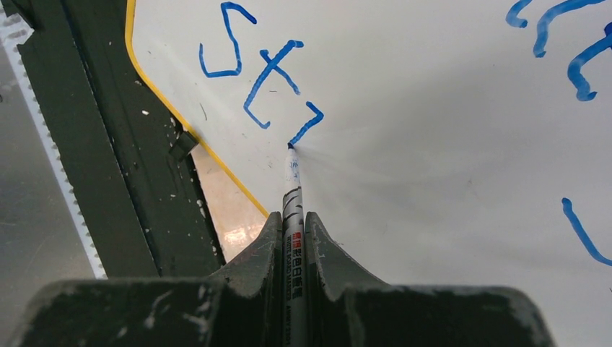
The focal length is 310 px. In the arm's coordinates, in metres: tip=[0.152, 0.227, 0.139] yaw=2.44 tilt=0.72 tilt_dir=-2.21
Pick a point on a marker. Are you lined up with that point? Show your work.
Marker: at (294, 249)
Going straight down, the gripper lands at: (304, 193)
Error right in the image: about 0.002 m
Error up in the image: about 0.003 m
Image right, in the arm's axes = (cos(yaw), sin(yaw)) = (cos(2.44), sin(2.44)) = (-0.764, 0.645)
Image up, in the arm's axes = (-sin(yaw), cos(yaw)) = (-0.645, -0.764)
Move = error right * image right + error up * image up = 0.002 * (-0.764, 0.645) + 0.003 * (-0.645, -0.764) = (-0.003, -0.001) m
Target = tip + move = (0.152, 0.227) + (-0.003, -0.001) = (0.149, 0.226) m
Length of the move = sqrt((-0.003)^2 + (-0.001)^2) = 0.003 m
Lined up (within 0.02 m)? 0.003 < 0.02, so yes
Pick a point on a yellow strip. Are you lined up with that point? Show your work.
Yellow strip: at (179, 117)
Going straight down, the gripper lands at: (304, 193)
Error right in the image: about -0.101 m
Error up in the image: about 0.051 m
Image right, in the arm's axes = (cos(yaw), sin(yaw)) = (cos(2.44), sin(2.44)) = (-0.764, 0.645)
Image up, in the arm's axes = (-sin(yaw), cos(yaw)) = (-0.645, -0.764)
Move = error right * image right + error up * image up = -0.101 * (-0.764, 0.645) + 0.051 * (-0.645, -0.764) = (0.044, -0.104) m
Target = tip + move = (0.152, 0.227) + (0.044, -0.104) = (0.196, 0.123) m
Length of the move = sqrt(0.044^2 + (-0.104)^2) = 0.113 m
Lined up (within 0.02 m)? 0.113 >= 0.02, so no
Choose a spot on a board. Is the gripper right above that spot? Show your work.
Board: at (442, 97)
Going straight down, the gripper lands at: (304, 193)
Error right in the image: about 0.060 m
Error up in the image: about 0.056 m
Image right, in the arm's axes = (cos(yaw), sin(yaw)) = (cos(2.44), sin(2.44)) = (-0.764, 0.645)
Image up, in the arm's axes = (-sin(yaw), cos(yaw)) = (-0.645, -0.764)
Move = error right * image right + error up * image up = 0.060 * (-0.764, 0.645) + 0.056 * (-0.645, -0.764) = (-0.082, -0.004) m
Target = tip + move = (0.152, 0.227) + (-0.082, -0.004) = (0.070, 0.223) m
Length of the move = sqrt((-0.082)^2 + (-0.004)^2) = 0.082 m
Lined up (within 0.02 m)? 0.082 >= 0.02, so no
